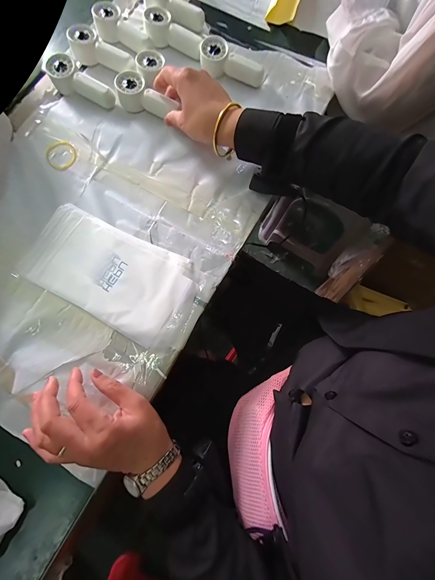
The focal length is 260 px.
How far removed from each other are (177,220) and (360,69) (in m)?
0.390

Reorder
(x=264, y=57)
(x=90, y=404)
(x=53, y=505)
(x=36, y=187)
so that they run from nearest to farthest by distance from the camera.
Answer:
1. (x=90, y=404)
2. (x=53, y=505)
3. (x=36, y=187)
4. (x=264, y=57)

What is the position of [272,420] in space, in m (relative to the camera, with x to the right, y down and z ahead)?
(0.072, 0.171, 0.344)

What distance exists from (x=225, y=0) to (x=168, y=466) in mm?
785

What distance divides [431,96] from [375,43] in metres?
0.118

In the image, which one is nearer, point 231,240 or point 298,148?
point 298,148

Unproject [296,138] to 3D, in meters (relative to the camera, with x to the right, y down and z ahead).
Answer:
(0.091, -0.174, 0.304)

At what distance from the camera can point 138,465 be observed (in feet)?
0.963

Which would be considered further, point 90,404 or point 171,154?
point 171,154

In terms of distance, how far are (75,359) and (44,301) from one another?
0.303ft

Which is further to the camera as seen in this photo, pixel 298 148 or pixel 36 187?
pixel 36 187

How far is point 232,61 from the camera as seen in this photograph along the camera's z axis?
0.439 meters

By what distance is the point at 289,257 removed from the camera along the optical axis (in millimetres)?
1147

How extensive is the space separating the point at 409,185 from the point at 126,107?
42.9 centimetres

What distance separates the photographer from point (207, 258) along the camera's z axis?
15.05 inches

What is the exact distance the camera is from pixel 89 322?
360 mm

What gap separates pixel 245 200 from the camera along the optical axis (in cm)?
40.8

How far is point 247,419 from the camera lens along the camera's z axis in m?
0.382

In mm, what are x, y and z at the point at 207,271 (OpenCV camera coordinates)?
(-14, -27, 378)

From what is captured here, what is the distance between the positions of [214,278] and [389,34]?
46.6 cm

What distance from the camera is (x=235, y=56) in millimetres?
435

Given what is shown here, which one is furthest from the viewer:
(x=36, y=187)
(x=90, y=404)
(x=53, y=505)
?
(x=36, y=187)

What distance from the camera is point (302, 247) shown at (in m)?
1.015
